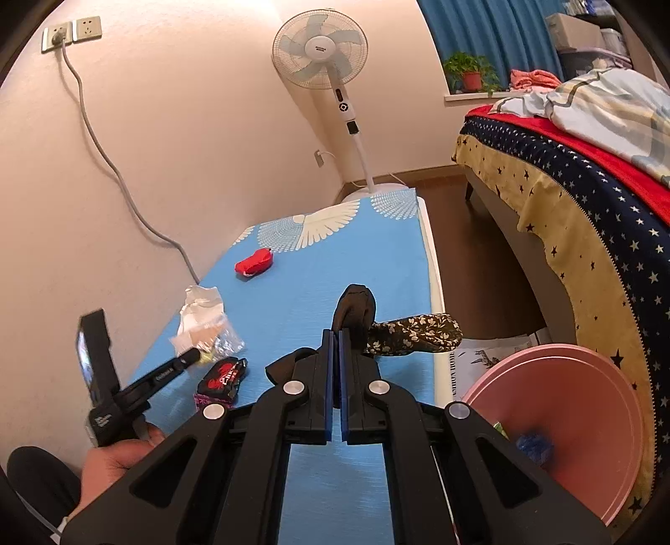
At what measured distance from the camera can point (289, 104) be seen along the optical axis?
39.41 inches

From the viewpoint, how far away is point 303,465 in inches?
7.02

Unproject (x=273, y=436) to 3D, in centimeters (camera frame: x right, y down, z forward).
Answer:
(-1.6, 4.2, 5.7)

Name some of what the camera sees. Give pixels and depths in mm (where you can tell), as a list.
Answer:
- dark floral cloth [414,335]
- standing fan [320,55]: 823 mm
- pink basin [577,419]
- bed [586,188]

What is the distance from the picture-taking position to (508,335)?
0.53 meters

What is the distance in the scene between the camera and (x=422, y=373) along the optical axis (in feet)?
0.69

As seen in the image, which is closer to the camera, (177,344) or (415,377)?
(415,377)

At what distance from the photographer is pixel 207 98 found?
0.53 m

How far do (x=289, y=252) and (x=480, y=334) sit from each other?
50.9cm

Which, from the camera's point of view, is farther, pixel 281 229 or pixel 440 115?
pixel 440 115

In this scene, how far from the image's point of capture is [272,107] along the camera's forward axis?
0.86m

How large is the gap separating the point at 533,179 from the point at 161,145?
76.5 cm

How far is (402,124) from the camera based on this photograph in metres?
1.26

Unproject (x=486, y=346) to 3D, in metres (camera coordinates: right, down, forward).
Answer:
(0.357, 0.167, 0.514)

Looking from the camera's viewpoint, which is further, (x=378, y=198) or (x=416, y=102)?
(x=416, y=102)

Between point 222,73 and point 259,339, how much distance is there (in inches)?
31.92

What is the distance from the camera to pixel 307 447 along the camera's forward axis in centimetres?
19.2

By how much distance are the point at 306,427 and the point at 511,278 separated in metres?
0.82
